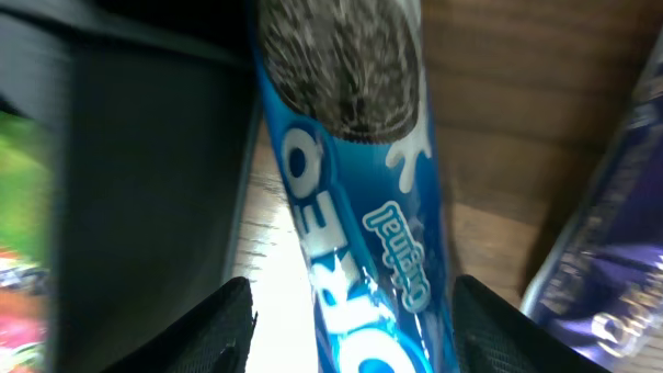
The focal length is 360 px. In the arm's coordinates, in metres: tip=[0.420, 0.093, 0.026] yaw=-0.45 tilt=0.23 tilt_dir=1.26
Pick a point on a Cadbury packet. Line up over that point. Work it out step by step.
Cadbury packet: at (615, 278)
Spot straight below the gripper: (346, 304)
Gap right in the picture ≈ 0.078 m
Gap up in the picture ≈ 0.003 m
Picture right, in the arm's axes = (cos(yaw), sin(yaw)) = (cos(-0.45), sin(-0.45)) = (0.900, -0.435)
Picture up, in the arm's axes = (-sin(yaw), cos(yaw)) = (0.435, 0.900)
Move = gap right × picture right + gap up × picture up = 0.078 × (0.900, -0.435) + 0.003 × (0.435, 0.900) = (0.072, -0.031) m
Goal = tip + move = (0.420, 0.093) + (0.072, -0.031) = (0.492, 0.062) m
Length of the move = √(0.072² + (-0.031)²) = 0.078 m
Already lined up (within 0.02 m)? 0.078 ≥ 0.02, so no
